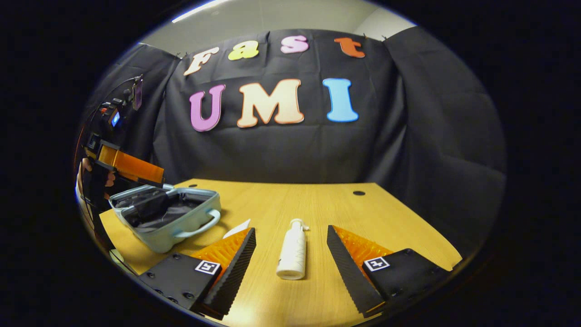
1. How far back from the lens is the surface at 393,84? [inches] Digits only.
27.3
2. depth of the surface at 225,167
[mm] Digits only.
849
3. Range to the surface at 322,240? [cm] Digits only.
29.4
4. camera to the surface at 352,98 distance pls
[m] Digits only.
0.736
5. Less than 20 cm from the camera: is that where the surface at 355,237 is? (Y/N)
Y
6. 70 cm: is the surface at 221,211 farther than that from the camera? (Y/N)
N
